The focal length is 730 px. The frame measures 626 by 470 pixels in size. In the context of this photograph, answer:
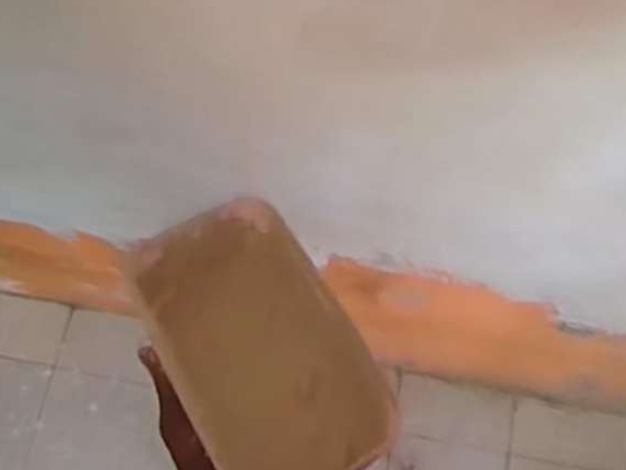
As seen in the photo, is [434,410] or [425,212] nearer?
[425,212]

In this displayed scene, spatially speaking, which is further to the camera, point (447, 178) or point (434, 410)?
point (434, 410)

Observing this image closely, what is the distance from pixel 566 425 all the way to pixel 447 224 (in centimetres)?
113.8

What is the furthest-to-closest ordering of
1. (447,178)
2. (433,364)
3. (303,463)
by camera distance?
(433,364) > (447,178) > (303,463)

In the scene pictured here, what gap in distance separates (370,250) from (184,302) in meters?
0.646

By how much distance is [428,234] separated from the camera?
41.71 inches

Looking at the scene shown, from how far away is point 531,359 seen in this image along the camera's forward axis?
1.867 meters

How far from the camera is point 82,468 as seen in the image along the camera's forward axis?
187.6 cm

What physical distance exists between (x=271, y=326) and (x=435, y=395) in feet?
5.049

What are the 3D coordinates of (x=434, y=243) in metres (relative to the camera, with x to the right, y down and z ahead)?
(0.178, 0.012, 1.074)

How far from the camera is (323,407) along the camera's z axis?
1.559ft

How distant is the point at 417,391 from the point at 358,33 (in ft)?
4.831

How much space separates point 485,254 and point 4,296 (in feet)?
4.650

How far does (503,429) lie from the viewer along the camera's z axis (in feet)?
6.347

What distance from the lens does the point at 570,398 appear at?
1.913 meters

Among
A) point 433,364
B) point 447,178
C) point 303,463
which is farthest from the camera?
point 433,364

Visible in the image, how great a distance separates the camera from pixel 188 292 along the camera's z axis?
50.7cm

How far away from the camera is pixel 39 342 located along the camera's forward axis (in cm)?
194.1

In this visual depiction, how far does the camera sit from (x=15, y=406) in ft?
6.145

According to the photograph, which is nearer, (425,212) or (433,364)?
(425,212)

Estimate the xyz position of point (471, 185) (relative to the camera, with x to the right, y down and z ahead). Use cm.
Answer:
(19.8, -6.2, 91.6)

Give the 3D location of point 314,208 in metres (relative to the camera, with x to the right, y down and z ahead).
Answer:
(0.002, -0.036, 0.979)

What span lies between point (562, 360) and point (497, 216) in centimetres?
100.3
